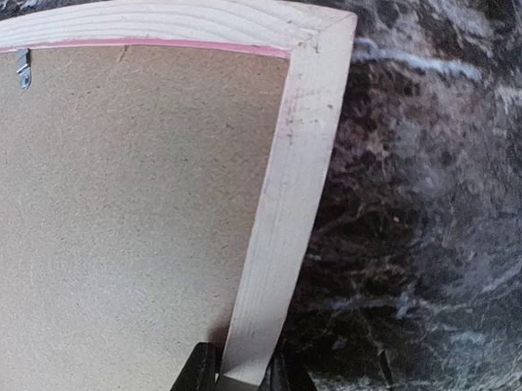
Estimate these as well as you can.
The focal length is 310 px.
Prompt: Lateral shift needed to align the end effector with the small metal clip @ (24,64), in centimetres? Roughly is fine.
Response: Best guess: 10 centimetres to the left.

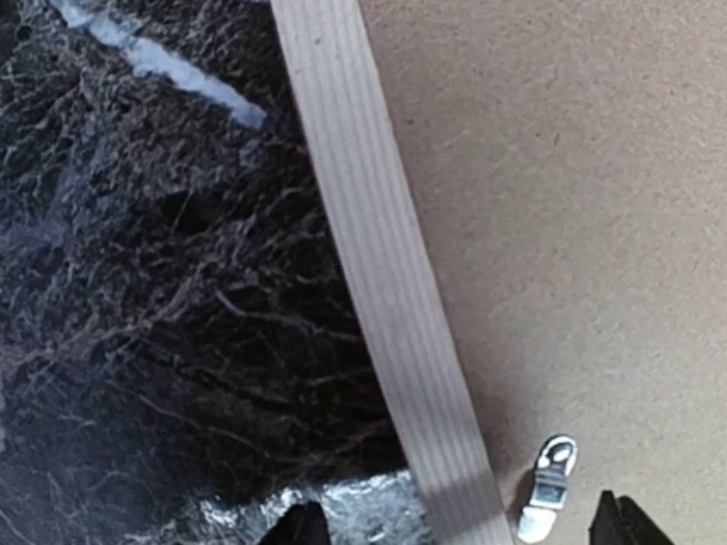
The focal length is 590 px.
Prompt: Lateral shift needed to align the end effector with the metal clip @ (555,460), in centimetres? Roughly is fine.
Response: Best guess: 2 centimetres to the right.

